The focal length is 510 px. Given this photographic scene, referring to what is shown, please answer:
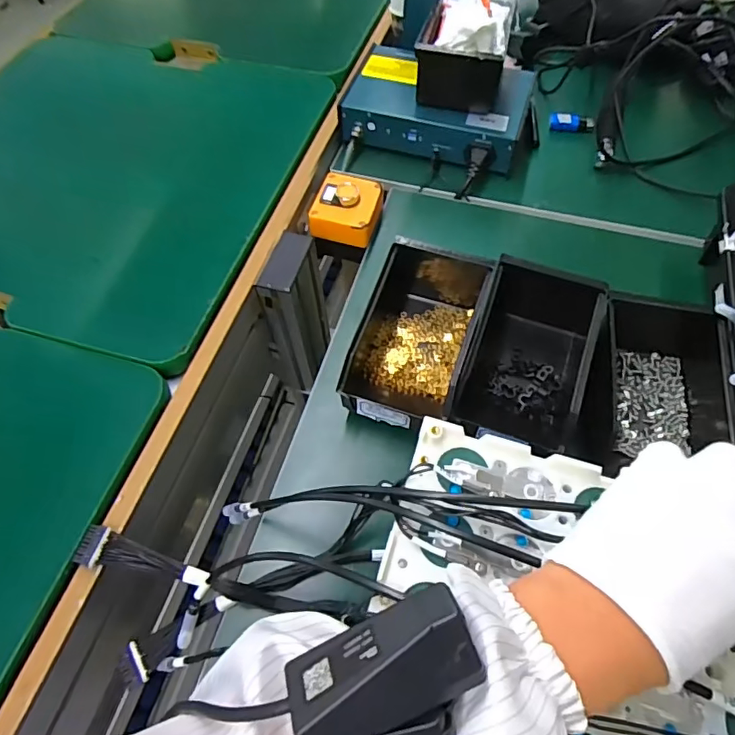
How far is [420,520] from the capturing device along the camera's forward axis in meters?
0.30

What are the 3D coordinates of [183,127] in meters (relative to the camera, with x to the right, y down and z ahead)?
(-0.271, -0.352, 0.751)

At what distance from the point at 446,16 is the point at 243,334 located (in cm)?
47.7

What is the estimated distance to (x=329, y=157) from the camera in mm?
677

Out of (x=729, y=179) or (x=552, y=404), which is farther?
(x=729, y=179)

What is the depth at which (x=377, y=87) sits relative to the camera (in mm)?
672

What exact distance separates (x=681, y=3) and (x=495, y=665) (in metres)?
0.85

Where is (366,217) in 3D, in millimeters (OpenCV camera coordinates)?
(-1, -173, 590)

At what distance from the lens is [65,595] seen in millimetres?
388

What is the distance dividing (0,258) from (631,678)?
844mm

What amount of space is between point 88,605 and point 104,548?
1.67 inches

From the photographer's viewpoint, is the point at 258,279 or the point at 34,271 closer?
the point at 258,279

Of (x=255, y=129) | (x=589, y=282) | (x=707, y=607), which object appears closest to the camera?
(x=707, y=607)

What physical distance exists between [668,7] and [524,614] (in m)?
0.81

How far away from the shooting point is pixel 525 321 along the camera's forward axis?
554mm

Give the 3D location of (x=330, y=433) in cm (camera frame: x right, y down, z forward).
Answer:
(-3.6, 6.4, 49.7)

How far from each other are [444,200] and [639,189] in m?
0.26

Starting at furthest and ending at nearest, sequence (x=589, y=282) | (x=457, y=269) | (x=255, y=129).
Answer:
(x=255, y=129)
(x=457, y=269)
(x=589, y=282)

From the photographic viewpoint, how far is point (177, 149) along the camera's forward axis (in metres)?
0.74

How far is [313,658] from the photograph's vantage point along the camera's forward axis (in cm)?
19.1

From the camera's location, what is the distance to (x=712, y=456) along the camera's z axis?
26.0 cm

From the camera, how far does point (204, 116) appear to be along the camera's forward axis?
760mm

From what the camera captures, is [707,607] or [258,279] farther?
[258,279]
